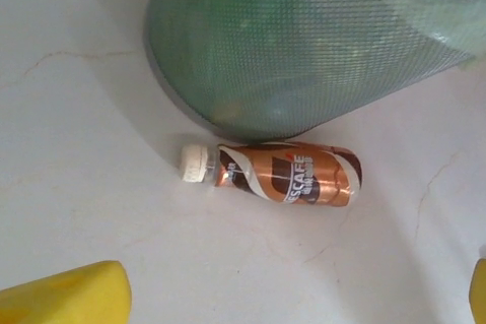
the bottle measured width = 5.0 cm
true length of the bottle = 16.2 cm
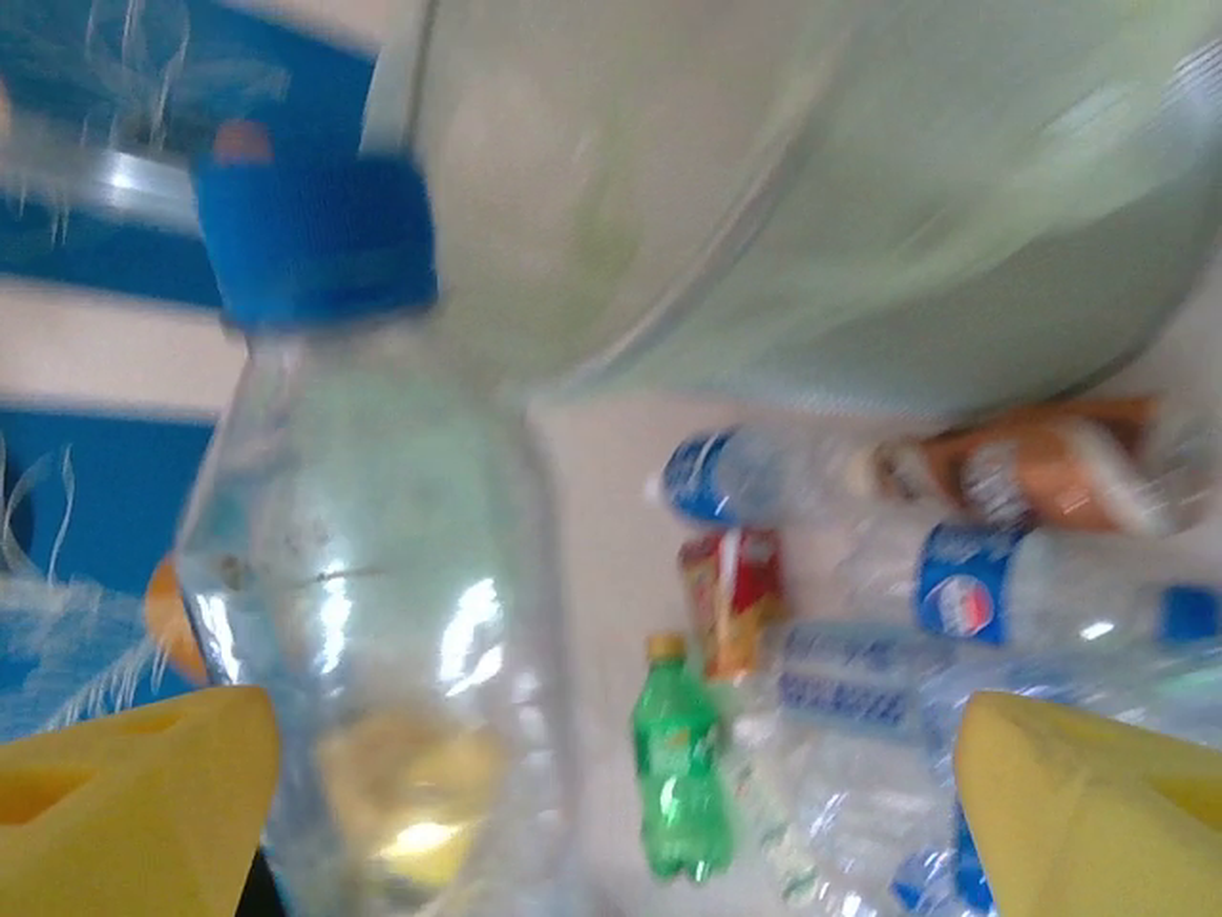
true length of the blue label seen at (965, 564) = 5.3 cm
